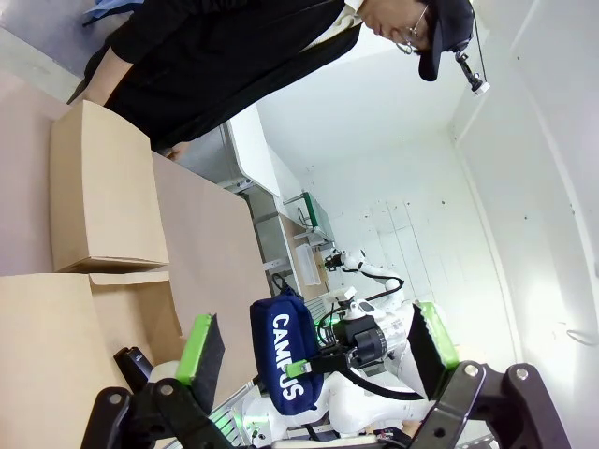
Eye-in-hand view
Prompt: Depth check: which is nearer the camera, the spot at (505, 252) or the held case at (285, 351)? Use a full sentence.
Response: In this photo, of the spot at (505, 252) and the held case at (285, 351), the one closer to the camera is the held case at (285, 351).

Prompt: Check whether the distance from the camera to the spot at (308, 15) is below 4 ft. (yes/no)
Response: Yes

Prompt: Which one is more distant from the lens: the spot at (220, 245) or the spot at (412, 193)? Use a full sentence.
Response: Between the spot at (220, 245) and the spot at (412, 193), the object deeper in the scene is the spot at (412, 193).

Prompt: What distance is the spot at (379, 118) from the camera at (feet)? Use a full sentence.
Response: The distance from the camera to the spot at (379, 118) is 9.8 ft.

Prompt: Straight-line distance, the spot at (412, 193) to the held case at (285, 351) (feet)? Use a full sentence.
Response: The held case at (285, 351) lies at a distance from the spot at (412, 193) of about 10.2 ft.

